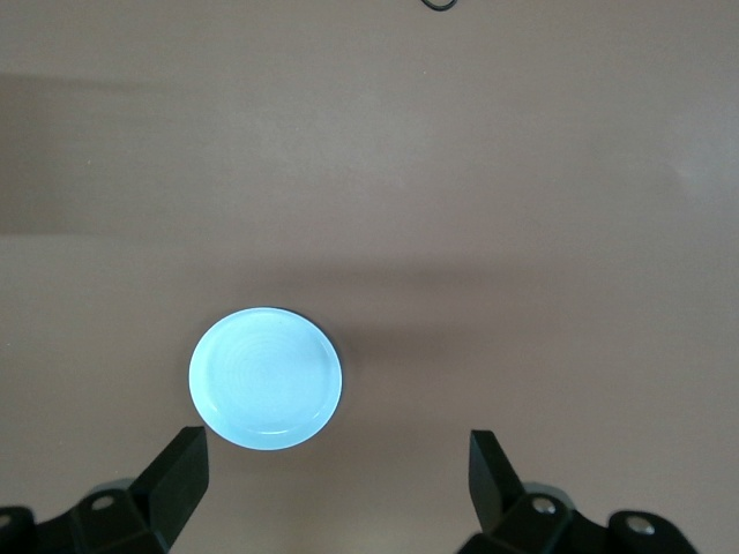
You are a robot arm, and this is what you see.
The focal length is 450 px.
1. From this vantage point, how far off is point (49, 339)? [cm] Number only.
54.1
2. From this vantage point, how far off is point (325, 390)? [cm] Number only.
56.5
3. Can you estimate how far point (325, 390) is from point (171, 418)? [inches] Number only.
7.8
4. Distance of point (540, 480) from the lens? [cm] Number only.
60.4
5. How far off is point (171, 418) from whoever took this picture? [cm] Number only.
56.5
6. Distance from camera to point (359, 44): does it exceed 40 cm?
yes
